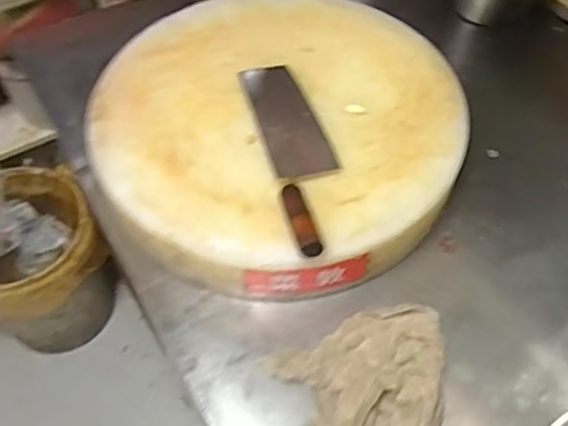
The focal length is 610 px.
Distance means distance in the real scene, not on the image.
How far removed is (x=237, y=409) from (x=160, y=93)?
402mm

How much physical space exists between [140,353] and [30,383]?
273 millimetres

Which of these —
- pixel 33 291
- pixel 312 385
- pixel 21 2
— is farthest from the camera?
pixel 33 291

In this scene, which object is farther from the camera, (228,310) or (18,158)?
(18,158)

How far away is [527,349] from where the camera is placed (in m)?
0.671

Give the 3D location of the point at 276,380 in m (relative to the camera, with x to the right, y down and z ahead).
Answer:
(-0.007, 0.177, 0.651)

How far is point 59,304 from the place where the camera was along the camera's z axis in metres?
1.368

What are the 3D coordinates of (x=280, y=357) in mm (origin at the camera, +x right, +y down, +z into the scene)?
(-4, 156, 666)

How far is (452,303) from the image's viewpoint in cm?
70.5

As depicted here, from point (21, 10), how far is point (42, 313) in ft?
2.059

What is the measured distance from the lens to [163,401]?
4.781 feet

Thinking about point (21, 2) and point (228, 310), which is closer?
point (228, 310)

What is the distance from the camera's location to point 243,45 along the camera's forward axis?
855 mm

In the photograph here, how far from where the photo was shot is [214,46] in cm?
84.9

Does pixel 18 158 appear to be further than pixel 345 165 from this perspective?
Yes

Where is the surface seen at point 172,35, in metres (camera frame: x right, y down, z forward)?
(-0.155, -0.246, 0.858)

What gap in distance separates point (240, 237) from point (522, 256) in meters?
0.351

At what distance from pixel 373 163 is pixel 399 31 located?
0.816 feet

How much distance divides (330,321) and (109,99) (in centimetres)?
39.5

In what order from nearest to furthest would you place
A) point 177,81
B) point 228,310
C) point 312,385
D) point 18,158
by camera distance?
1. point 312,385
2. point 228,310
3. point 177,81
4. point 18,158

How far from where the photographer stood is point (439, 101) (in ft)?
2.567

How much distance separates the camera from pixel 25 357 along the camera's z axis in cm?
154.8

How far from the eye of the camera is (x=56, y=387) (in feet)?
4.983
